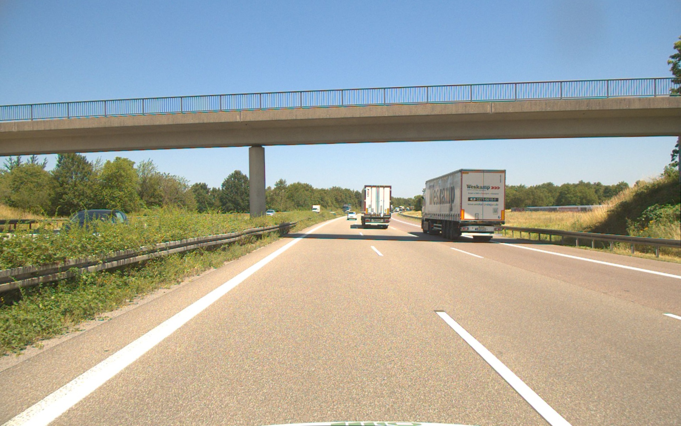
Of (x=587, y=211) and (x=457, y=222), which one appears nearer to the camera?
(x=457, y=222)

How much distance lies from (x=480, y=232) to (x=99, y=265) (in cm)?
2873

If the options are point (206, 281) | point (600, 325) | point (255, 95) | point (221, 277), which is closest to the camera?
point (600, 325)

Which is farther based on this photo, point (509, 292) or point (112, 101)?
point (112, 101)

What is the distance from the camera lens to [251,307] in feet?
29.8

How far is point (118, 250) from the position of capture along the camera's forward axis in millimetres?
11424

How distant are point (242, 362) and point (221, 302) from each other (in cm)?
391

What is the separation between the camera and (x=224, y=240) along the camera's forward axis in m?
19.8

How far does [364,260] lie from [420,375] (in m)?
13.0

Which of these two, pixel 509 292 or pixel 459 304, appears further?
pixel 509 292

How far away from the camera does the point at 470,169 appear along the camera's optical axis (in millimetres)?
31569

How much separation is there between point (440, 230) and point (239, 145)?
15.5 metres

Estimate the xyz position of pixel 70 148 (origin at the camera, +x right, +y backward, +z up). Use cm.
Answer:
(-1771, -3672, 373)

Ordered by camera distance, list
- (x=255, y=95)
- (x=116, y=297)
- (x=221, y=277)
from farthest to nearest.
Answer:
(x=255, y=95), (x=221, y=277), (x=116, y=297)

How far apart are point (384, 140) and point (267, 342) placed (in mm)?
29061

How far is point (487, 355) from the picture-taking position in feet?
20.3

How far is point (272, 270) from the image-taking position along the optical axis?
584 inches

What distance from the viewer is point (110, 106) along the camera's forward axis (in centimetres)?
3418

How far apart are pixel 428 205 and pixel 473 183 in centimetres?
1264

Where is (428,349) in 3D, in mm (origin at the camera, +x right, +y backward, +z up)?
(926, -6452, -1500)

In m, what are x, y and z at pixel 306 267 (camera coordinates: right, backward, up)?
(-1.09, -15.70, -1.52)

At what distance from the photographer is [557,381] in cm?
527

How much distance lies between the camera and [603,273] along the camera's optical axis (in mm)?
15418
